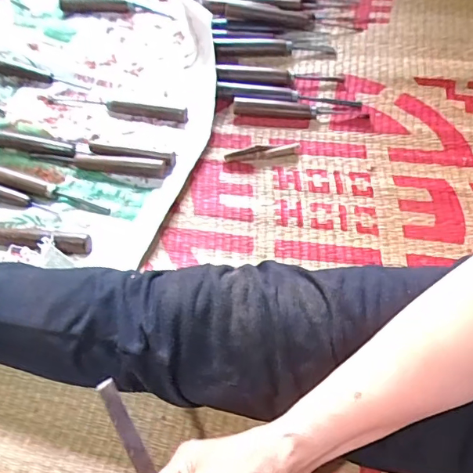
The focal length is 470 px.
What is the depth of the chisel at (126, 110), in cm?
60.3
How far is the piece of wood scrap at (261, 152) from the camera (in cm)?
57.3
